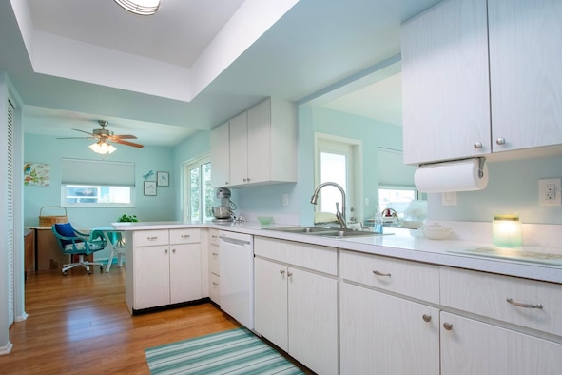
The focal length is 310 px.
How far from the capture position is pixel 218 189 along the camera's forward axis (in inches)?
154

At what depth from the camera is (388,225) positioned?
289 centimetres

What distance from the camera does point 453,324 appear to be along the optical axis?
112cm

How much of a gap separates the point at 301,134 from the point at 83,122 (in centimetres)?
388

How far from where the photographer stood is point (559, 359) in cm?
88

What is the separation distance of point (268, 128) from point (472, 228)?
1.90 m

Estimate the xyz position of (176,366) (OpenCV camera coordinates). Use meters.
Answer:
(-0.68, 1.17, 2.02)

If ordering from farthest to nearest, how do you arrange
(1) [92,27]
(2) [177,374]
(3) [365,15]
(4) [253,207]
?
(4) [253,207]
(1) [92,27]
(2) [177,374]
(3) [365,15]

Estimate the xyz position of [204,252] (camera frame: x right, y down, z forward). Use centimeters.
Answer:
(-83, 71, 336)

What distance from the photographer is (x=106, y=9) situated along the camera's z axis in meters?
2.15

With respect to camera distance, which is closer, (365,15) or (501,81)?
(501,81)

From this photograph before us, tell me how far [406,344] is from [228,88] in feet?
7.51

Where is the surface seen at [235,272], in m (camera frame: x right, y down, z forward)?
(-0.39, 0.73, 2.66)

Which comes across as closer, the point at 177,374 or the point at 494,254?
the point at 494,254

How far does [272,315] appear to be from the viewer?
218cm

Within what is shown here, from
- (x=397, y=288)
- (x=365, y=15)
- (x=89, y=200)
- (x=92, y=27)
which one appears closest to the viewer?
(x=397, y=288)

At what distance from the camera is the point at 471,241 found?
157 centimetres

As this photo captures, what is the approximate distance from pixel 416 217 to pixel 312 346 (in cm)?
112

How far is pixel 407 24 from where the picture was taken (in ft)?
5.35

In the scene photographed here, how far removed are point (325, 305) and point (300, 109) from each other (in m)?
1.96

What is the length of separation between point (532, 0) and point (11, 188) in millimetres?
3719

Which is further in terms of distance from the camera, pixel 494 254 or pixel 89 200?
pixel 89 200

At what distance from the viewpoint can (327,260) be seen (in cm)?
171
